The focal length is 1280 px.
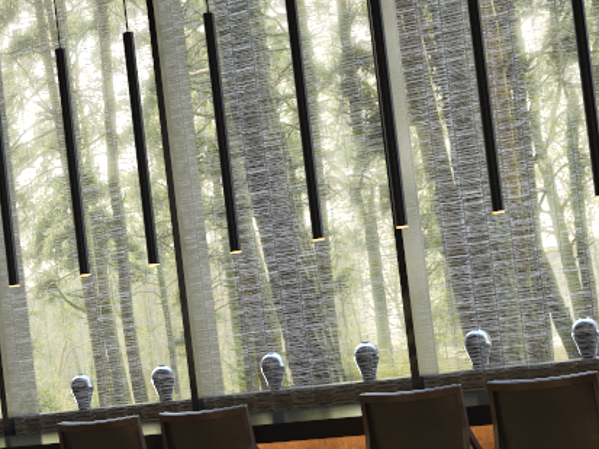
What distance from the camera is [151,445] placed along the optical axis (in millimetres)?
6436

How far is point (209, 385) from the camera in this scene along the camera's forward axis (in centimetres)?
824

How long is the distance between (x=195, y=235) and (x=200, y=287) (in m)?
0.33

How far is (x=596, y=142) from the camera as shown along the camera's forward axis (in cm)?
588

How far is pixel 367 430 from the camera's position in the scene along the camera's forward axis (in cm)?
548

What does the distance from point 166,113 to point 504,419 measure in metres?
3.77

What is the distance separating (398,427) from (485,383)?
2.04 meters

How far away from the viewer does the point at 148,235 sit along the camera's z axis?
6.89 meters

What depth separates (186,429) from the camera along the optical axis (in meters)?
5.83

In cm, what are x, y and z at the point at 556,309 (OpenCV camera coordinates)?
(407, 135, 2024)

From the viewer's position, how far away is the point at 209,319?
815 cm

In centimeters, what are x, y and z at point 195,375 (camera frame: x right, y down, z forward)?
(-66, 96, 810)

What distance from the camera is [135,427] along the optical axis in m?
5.96

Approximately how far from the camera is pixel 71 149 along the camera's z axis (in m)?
7.13

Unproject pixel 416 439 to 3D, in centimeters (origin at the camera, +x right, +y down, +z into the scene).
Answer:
(50, 91, 539)
